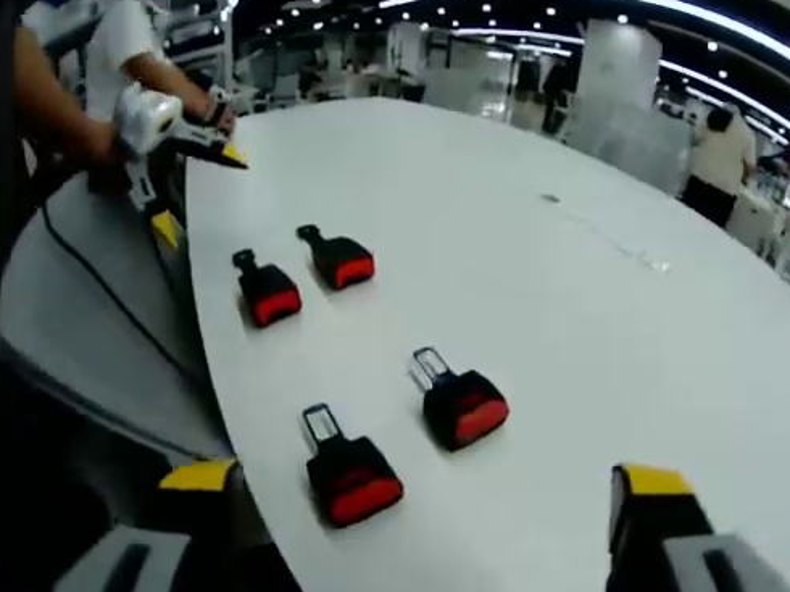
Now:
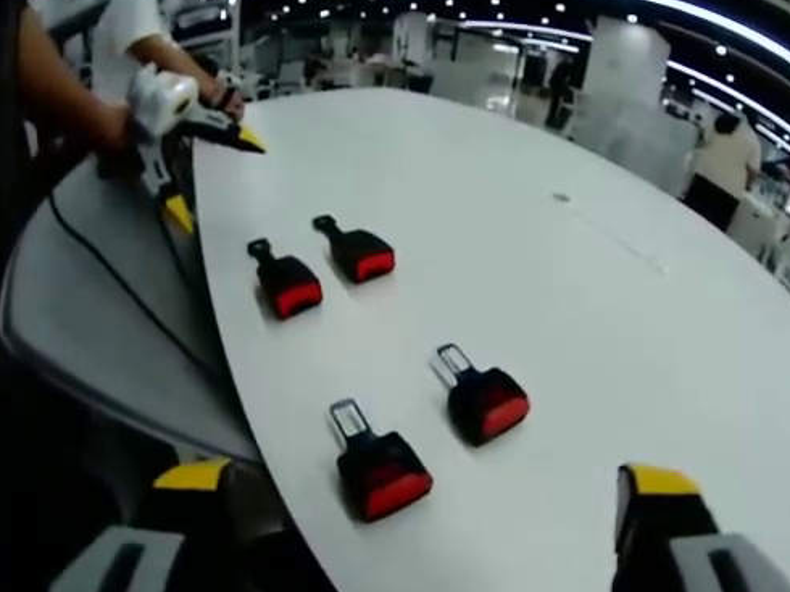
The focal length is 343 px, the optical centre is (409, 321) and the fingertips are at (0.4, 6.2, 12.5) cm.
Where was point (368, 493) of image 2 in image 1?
[337, 499]
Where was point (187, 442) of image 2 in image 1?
[171, 449]
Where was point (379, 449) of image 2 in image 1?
[349, 453]
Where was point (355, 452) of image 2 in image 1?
[325, 457]
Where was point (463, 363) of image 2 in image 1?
[440, 367]
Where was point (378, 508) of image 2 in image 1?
[348, 514]
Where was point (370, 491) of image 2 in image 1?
[338, 496]
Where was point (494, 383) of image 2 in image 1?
[470, 386]
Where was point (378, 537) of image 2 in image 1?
[350, 544]
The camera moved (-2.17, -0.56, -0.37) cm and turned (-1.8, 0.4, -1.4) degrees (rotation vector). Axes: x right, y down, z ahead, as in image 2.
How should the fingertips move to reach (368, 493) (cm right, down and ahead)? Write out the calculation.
In image 1: (337, 499)
Lens distortion: too large to triangulate
Depth by eye ≈ 18.3 cm
Right of the camera ≈ -2.4 cm
Down from the camera ≈ 10.2 cm
Offset = (right, down, depth) - fingertips = (-2.4, 10.2, 18.3) - (0.4, 6.2, 12.5) = (-2.8, 4.0, 5.8) cm
Would closing now pinch that exact spot? no
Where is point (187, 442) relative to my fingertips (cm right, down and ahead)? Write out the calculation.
In image 1: (171, 449)
Lens distortion: too large to triangulate
Depth by eye ≈ 16.4 cm
Right of the camera ≈ -13.2 cm
Down from the camera ≈ 7.3 cm
Offset = (right, down, depth) - fingertips = (-13.2, 7.3, 16.4) - (0.4, 6.2, 12.5) = (-13.6, 1.1, 3.9) cm
Would closing now pinch that exact spot? no
